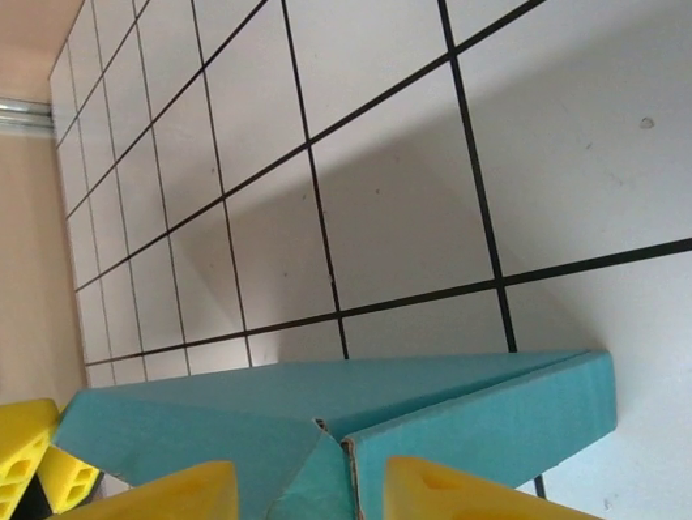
| TCP lateral offset to the box at column 270, row 434 | Left: 0.3 in. |
| gripper approach distance the box at column 270, row 434 | 0.9 in. |
